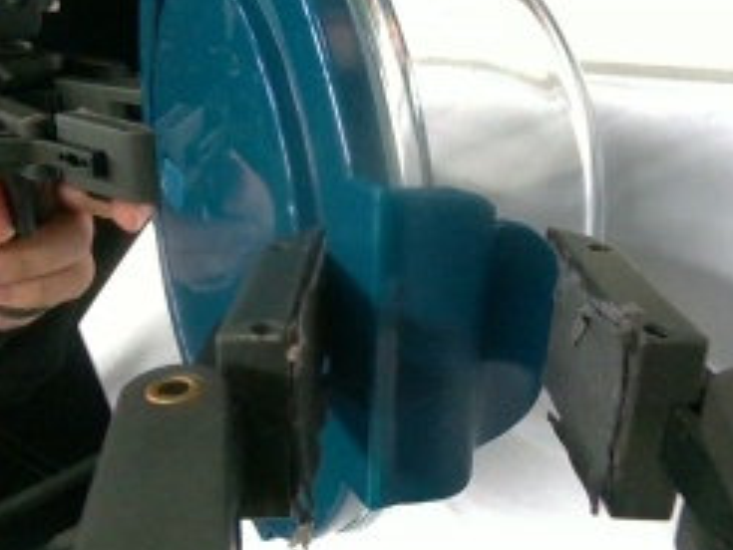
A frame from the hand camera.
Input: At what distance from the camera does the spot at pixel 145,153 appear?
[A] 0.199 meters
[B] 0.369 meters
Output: A
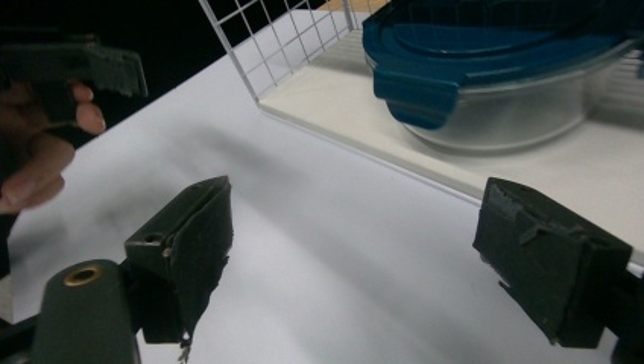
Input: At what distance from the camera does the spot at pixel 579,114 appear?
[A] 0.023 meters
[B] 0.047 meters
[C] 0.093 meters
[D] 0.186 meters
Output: D
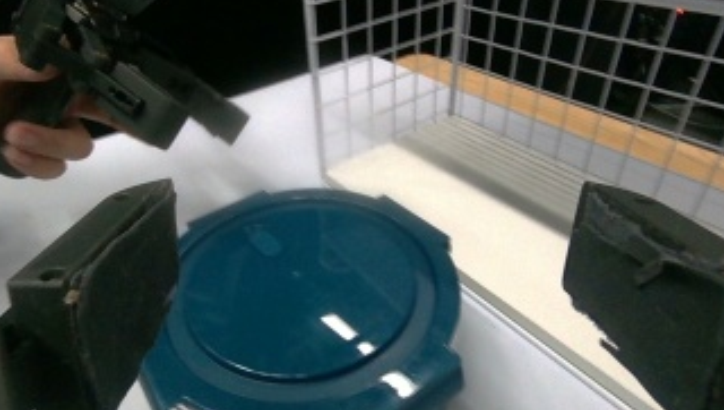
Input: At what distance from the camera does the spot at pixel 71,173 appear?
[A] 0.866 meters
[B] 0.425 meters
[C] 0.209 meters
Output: B
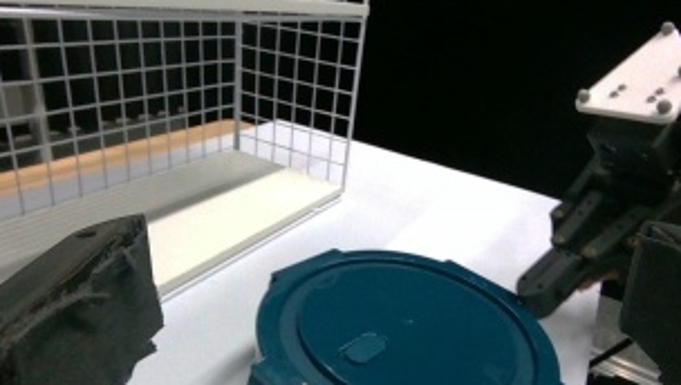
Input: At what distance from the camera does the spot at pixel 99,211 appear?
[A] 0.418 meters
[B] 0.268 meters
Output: A
